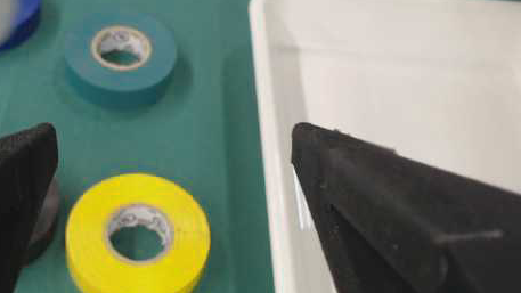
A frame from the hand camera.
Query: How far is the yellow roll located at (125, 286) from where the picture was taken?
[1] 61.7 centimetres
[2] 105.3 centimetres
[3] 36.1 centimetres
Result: 3
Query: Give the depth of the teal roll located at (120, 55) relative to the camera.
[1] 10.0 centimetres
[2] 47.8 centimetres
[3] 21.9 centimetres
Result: 2
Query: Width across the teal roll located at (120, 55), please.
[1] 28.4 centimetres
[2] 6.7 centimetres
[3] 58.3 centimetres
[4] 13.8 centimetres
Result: 2
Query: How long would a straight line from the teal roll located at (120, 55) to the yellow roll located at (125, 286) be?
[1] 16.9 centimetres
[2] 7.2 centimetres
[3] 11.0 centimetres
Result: 1
